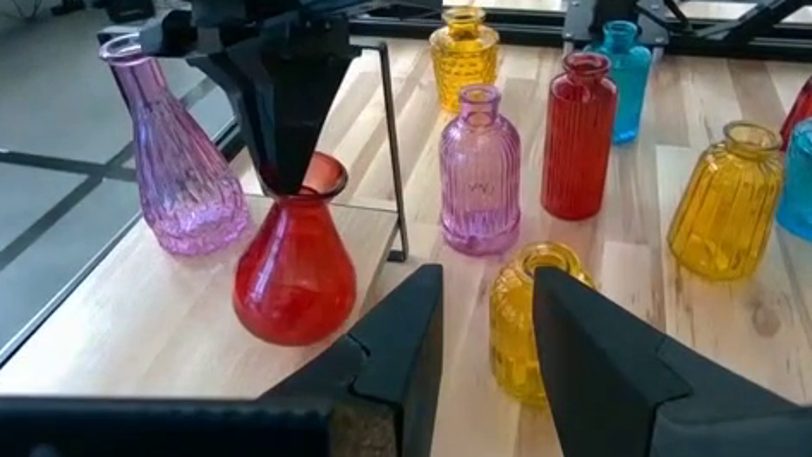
how far ahead of the gripper tips is the red vase at (294, 274) along its axis
Tell me briefly.
Something like 16.2cm.

Estimate the distance between the fingertips and the yellow vase at (721, 225). Tell me briefly.
Roughly 32.8cm.

Gripper needs to go left or right to reach the red vase at (294, 274)? Answer in a sentence.
I'm going with left.

